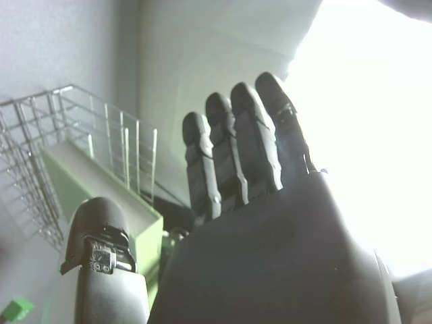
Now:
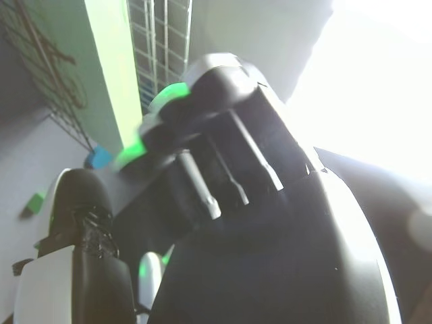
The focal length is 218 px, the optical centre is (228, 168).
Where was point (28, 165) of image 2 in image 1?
[10, 275]
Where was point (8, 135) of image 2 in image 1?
out of view
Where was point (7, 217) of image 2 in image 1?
out of view
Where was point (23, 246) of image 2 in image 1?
out of view
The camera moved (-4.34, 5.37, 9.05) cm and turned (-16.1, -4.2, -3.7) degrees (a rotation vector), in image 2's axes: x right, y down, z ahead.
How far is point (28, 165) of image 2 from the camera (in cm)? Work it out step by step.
Match in image 1: (10, 275)
Lens distortion: too large to triangulate
Depth ≈ 32.4 cm
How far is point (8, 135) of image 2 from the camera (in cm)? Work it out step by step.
Match in image 1: out of view, so can't triangulate
Depth ≈ 27.4 cm
